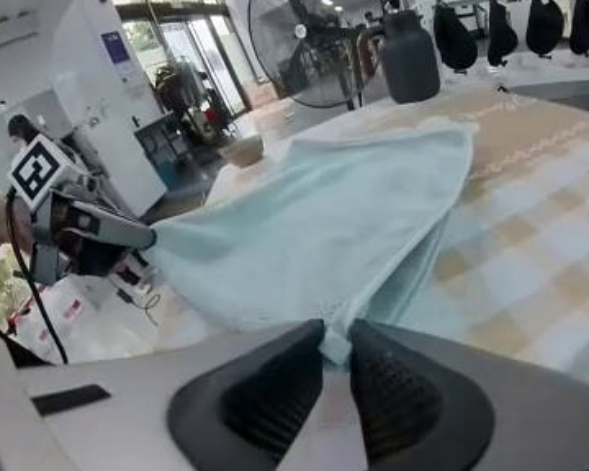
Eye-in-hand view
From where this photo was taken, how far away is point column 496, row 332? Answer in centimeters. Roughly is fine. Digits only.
13
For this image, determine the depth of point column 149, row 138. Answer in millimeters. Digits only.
2932
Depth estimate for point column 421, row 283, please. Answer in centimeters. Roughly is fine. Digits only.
17
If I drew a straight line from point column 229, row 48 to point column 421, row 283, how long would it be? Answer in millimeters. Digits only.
6419
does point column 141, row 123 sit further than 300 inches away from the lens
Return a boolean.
false
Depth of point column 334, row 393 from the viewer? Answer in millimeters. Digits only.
155
